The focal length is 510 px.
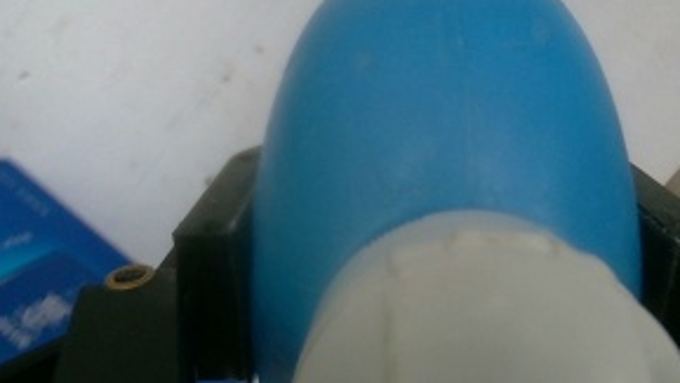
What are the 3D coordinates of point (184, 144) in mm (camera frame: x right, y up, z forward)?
(-112, 35, 379)

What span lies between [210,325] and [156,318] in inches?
0.55

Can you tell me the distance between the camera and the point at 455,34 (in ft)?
0.25

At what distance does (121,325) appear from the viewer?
0.07m

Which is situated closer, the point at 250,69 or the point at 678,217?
the point at 678,217

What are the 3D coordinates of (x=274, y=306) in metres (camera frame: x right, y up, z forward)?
(-0.009, -0.017, 0.077)

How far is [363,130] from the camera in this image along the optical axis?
7.3 centimetres

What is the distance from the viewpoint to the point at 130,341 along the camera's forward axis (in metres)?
0.06

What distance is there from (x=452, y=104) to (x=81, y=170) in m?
0.38

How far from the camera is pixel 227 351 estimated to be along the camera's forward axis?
8.1 centimetres

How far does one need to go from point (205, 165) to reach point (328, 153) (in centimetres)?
32.0

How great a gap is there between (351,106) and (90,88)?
0.36 m

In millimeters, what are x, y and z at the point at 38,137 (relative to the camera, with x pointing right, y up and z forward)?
(-221, 40, 388)

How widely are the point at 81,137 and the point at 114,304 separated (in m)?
0.36

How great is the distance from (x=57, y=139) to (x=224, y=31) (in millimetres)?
148

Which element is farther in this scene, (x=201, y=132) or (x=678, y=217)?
(x=201, y=132)

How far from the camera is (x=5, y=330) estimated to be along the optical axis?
0.27m

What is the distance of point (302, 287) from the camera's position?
0.07m

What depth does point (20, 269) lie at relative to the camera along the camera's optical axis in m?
0.31

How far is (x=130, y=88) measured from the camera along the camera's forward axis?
37.7cm

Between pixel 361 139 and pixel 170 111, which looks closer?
pixel 361 139
